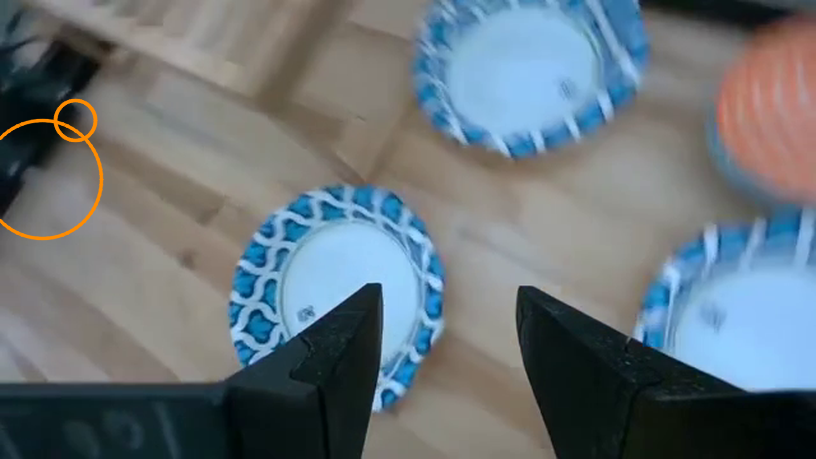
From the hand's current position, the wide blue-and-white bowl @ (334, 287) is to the left.
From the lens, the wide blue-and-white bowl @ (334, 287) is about 37.3 centimeters away.
